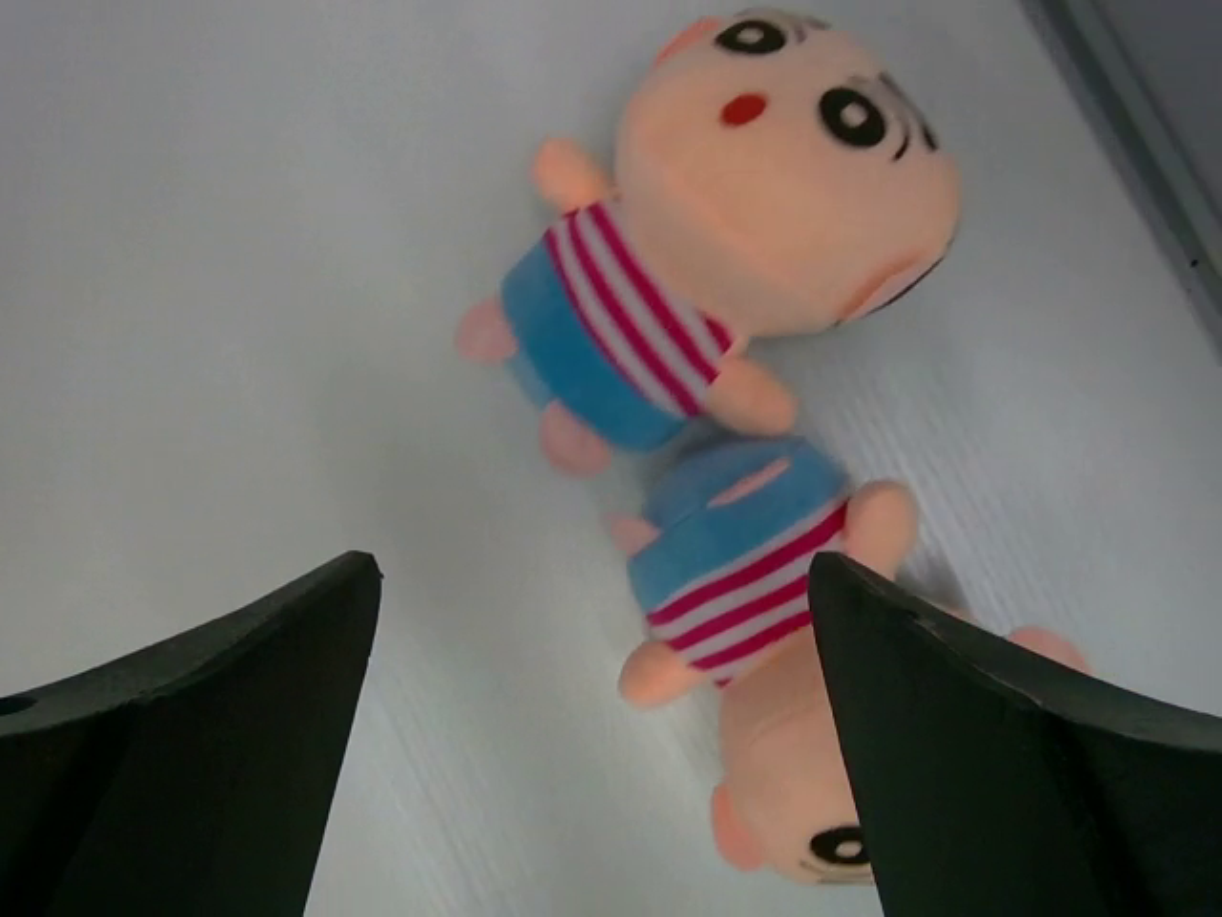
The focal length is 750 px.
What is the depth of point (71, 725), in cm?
6.6
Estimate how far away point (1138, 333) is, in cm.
27.9
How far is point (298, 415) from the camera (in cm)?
34.2
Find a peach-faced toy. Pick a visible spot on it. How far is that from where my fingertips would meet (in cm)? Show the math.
Where the fingertips would meet: pixel (592, 566), depth ≈ 14.9 cm
Peach-faced toy: pixel (722, 543), depth ≈ 24.9 cm
Ahead = object depth - fingertip depth = 24.9 - 14.9 = 10.0 cm
Right of the fingertips ≈ 4.1 cm
Down from the fingertips ≈ 0.6 cm
Straight-line distance = sqrt(ahead^2 + right^2 + down^2) = sqrt(10.0^2 + 4.1^2 + 0.6^2) = 10.8 cm
